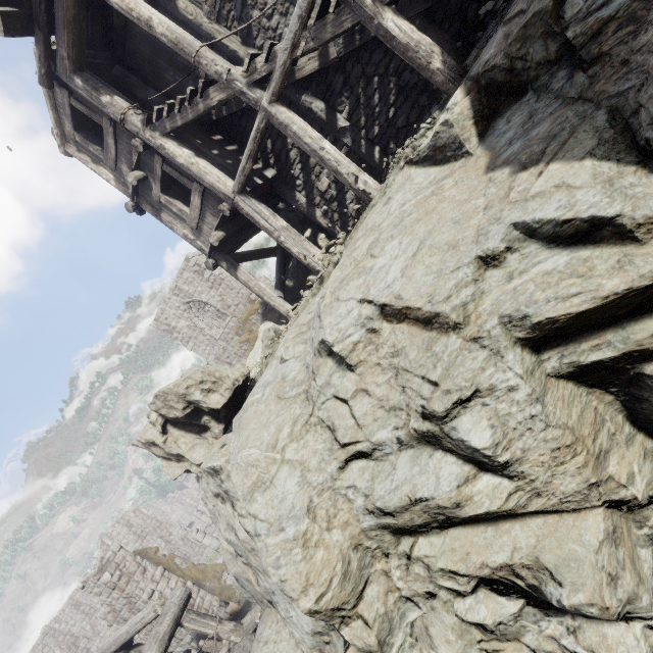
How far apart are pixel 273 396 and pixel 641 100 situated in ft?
19.2

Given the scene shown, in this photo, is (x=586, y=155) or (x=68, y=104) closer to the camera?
(x=586, y=155)

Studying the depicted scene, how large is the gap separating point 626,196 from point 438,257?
1.67 m

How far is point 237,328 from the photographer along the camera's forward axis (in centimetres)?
2250

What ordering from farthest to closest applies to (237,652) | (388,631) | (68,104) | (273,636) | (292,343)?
(237,652) → (68,104) → (273,636) → (292,343) → (388,631)

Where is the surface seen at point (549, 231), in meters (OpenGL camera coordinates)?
(2.15, 0.92, -3.15)

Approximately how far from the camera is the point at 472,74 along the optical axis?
4.67 m

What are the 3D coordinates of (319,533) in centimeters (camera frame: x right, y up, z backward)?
(-9, -277, -438)

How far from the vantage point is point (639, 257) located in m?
2.69

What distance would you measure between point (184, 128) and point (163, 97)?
1461mm

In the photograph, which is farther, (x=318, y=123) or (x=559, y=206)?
(x=318, y=123)

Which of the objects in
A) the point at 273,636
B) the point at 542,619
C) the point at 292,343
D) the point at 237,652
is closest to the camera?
the point at 542,619

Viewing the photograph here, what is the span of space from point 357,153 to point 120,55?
7.49 m

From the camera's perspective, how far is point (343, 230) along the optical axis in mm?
10297

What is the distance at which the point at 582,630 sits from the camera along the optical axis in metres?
3.36

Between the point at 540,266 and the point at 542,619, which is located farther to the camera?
the point at 542,619

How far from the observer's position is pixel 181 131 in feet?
29.1

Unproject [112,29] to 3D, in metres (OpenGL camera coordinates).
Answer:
(-5.92, 8.24, -9.05)

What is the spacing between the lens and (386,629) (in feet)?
13.6

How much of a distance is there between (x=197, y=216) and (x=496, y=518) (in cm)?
958

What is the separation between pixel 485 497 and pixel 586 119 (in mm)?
4086

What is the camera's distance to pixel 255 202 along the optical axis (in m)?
8.41

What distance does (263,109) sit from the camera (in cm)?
693
